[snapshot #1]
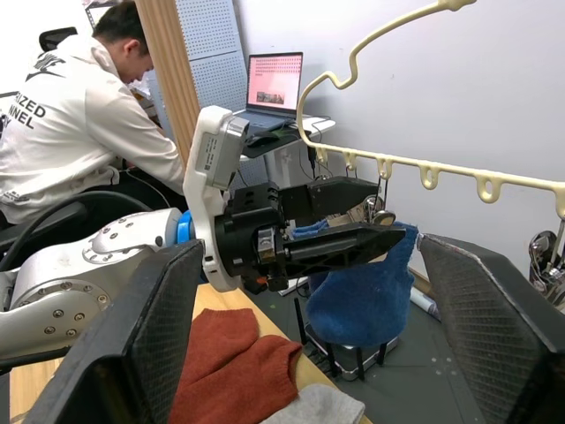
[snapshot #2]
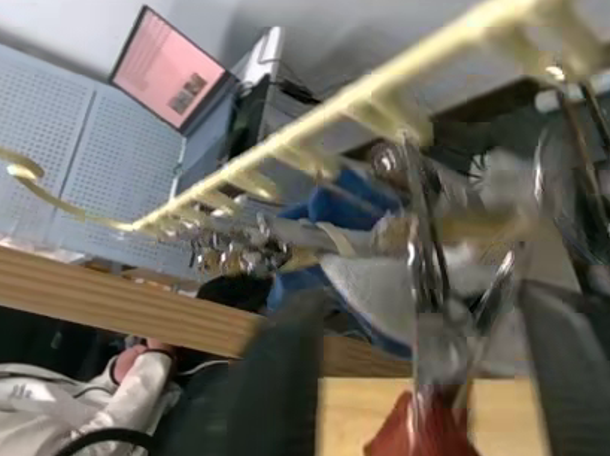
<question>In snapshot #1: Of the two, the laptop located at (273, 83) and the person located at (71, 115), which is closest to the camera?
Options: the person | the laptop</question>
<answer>the person</answer>
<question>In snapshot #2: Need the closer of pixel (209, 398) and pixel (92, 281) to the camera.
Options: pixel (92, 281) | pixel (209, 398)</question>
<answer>pixel (209, 398)</answer>
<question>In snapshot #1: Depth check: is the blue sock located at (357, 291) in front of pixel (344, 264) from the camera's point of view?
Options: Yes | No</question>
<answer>No</answer>
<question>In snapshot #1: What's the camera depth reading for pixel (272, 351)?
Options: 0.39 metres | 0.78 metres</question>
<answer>0.39 metres</answer>
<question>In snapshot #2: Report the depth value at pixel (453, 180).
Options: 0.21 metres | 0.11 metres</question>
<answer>0.11 metres</answer>
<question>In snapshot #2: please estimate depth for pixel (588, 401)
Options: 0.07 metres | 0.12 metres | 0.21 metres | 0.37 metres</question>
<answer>0.07 metres</answer>
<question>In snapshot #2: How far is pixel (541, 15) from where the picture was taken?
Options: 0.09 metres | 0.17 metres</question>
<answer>0.09 metres</answer>
